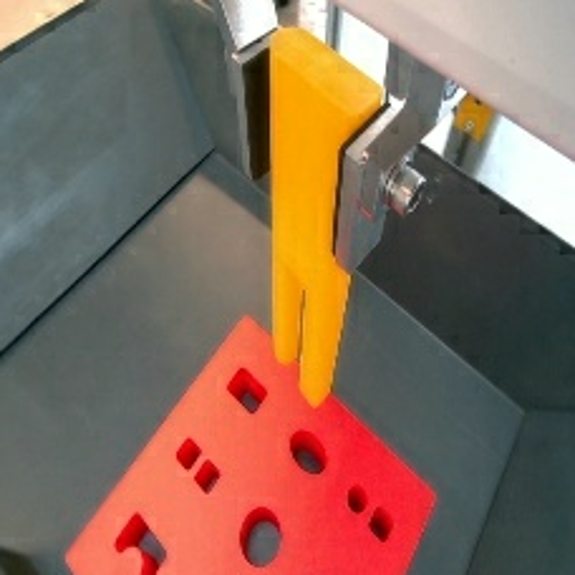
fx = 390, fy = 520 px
From where the picture was taken, the spot at [495, 556] is about 35.9 cm away.
The spot at [29, 493] sits 40.0 cm from the camera.
In camera coordinates, the spot at [134, 475] has a depth of 35.9 cm.
The camera is separated from the spot at [437, 334] by 47.0 cm.
The photo places the spot at [18, 61] at a depth of 46.5 cm.
In this image, the depth of the spot at [104, 566] is roughly 32.9 cm.
In this image, the depth of the spot at [21, 394] is roughly 44.2 cm.
